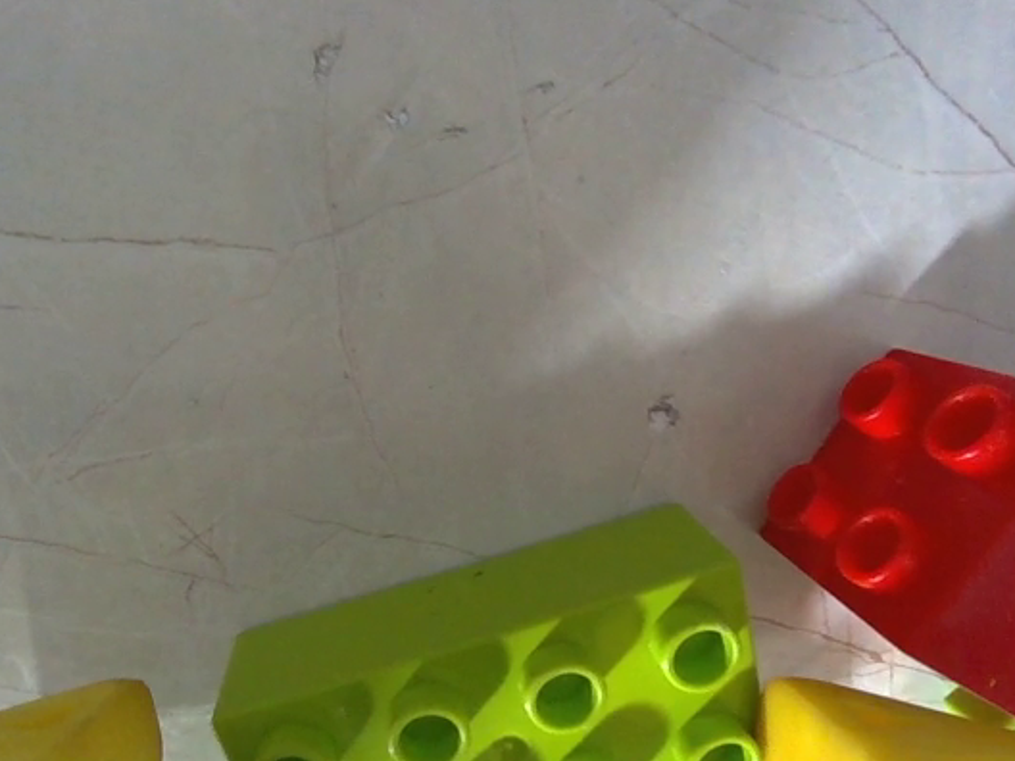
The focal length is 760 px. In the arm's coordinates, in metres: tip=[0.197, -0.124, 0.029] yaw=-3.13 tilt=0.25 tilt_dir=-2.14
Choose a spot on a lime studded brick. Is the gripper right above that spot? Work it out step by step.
Lime studded brick: at (500, 713)
Where the gripper would land: (454, 722)
Offset right in the image ≈ 0.005 m
Offset up in the image ≈ 0.004 m
Image right, in the arm's axes = (cos(yaw), sin(yaw)) = (cos(-3.13), sin(-3.13)) = (-1.000, -0.012)
Image up, in the arm's axes = (-sin(yaw), cos(yaw)) = (0.012, -1.000)
Move = offset right * image right + offset up * image up = 0.005 * (-1.000, -0.012) + 0.004 * (0.012, -1.000) = (-0.005, -0.004) m
Target = tip + move = (0.197, -0.124) + (-0.005, -0.004) = (0.192, -0.128) m
Distance to move = sqrt((-0.005)^2 + (-0.004)^2) = 0.006 m
Lined up (within 0.02 m)? 0.006 < 0.02, so yes
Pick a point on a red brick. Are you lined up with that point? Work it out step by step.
Red brick: at (940, 531)
Where the gripper would land: (454, 722)
Offset right in the image ≈ 0.051 m
Offset up in the image ≈ 0.026 m
Image right, in the arm's axes = (cos(yaw), sin(yaw)) = (cos(-3.13), sin(-3.13)) = (-1.000, -0.012)
Image up, in the arm's axes = (-sin(yaw), cos(yaw)) = (0.012, -1.000)
Move = offset right * image right + offset up * image up = 0.051 * (-1.000, -0.012) + 0.026 * (0.012, -1.000) = (-0.051, -0.027) m
Target = tip + move = (0.197, -0.124) + (-0.051, -0.027) = (0.146, -0.151) m
Distance to move = sqrt((-0.051)^2 + (-0.027)^2) = 0.058 m
Lined up (within 0.02 m)? 0.058 >= 0.02, so no
